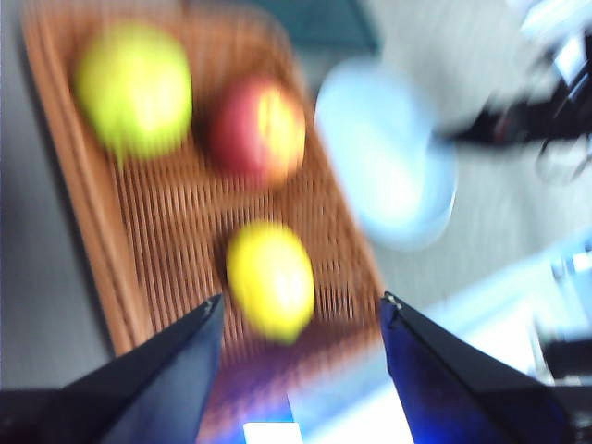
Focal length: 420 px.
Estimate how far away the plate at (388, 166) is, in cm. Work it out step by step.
Real span ≈ 23.7 cm
Opposite edges: (350, 61), (427, 244)
Apparent span = √((427 − 350)² + (244 − 61)²) = 199 px
Depth = focal length × real span ÷ apparent span = 420 × 23.7 ÷ 199 = 50.0 cm
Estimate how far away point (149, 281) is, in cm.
28.6
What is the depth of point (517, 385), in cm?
6.1
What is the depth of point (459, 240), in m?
0.517
